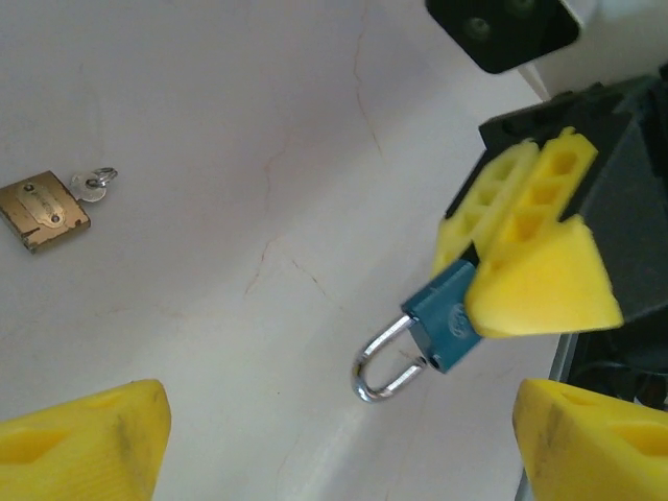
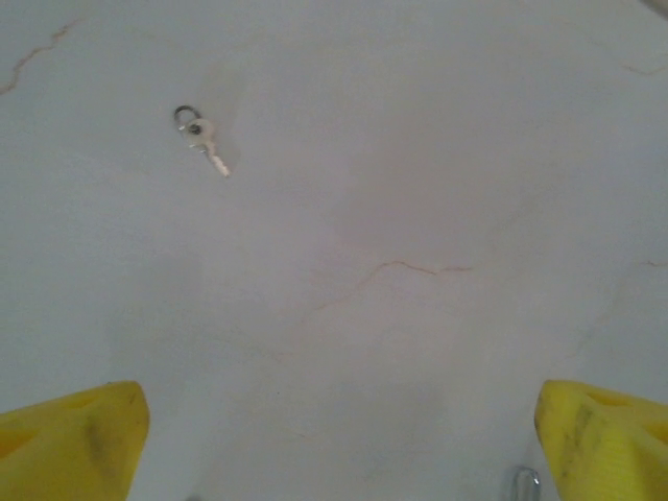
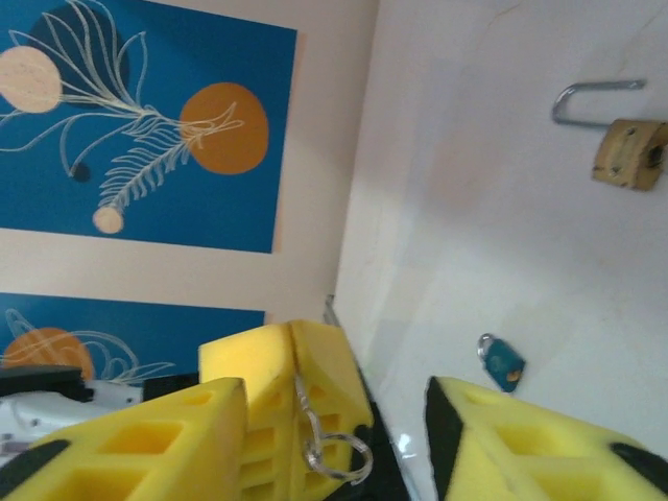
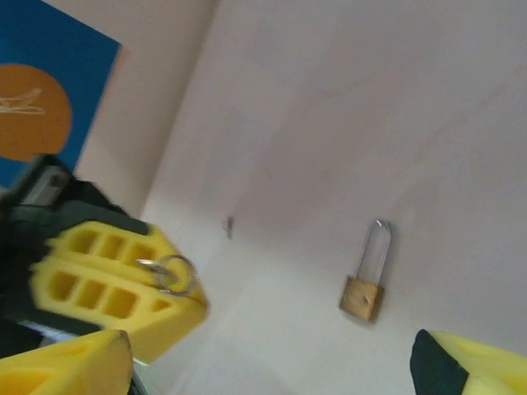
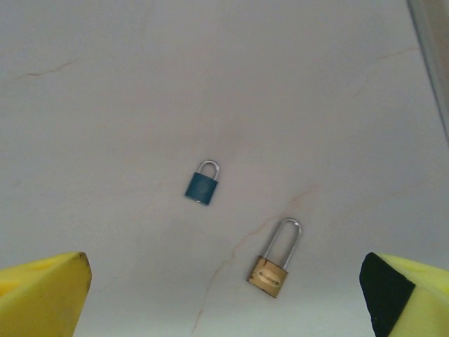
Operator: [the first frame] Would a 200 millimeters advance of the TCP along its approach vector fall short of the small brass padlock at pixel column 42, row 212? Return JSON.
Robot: {"estimate": false}
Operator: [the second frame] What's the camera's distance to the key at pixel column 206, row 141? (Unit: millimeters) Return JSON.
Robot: {"estimate_mm": 221}
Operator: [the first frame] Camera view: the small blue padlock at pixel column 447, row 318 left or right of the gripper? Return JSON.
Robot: {"estimate": "right"}
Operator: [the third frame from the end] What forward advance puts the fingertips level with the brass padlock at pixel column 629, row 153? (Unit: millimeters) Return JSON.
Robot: {"estimate_mm": 113}
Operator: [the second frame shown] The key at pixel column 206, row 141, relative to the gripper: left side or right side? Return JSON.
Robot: {"estimate": "left"}
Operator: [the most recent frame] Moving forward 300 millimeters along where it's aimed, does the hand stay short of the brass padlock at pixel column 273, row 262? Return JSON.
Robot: {"estimate": false}
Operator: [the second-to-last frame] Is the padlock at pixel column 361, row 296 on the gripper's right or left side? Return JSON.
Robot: {"estimate": "right"}
